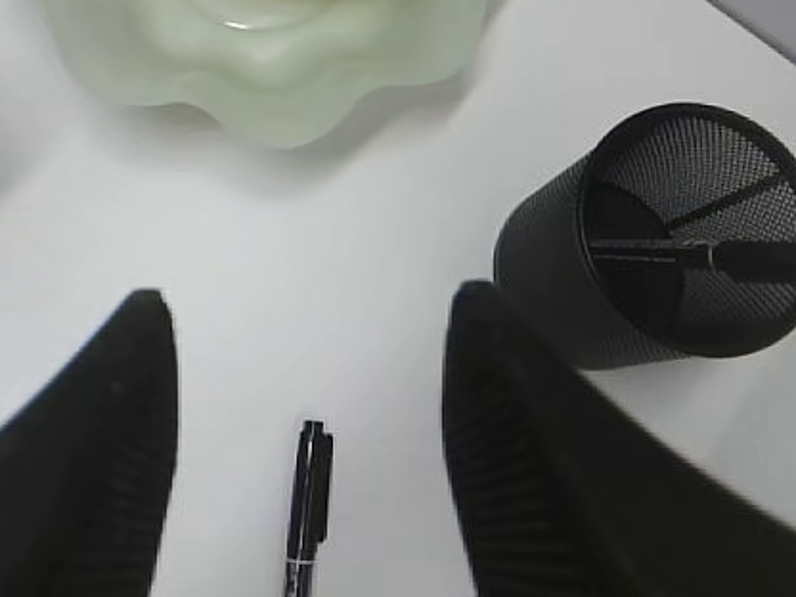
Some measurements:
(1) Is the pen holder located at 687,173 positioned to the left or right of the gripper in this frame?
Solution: Right.
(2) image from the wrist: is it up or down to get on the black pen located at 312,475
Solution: Down.
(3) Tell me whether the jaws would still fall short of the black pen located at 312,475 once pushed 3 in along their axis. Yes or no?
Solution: Yes.
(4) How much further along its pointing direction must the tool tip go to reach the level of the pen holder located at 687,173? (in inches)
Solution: Approximately 8.3 in.
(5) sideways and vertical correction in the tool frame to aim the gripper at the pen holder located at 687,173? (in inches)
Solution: Right 5.5 in, then down 2.9 in.
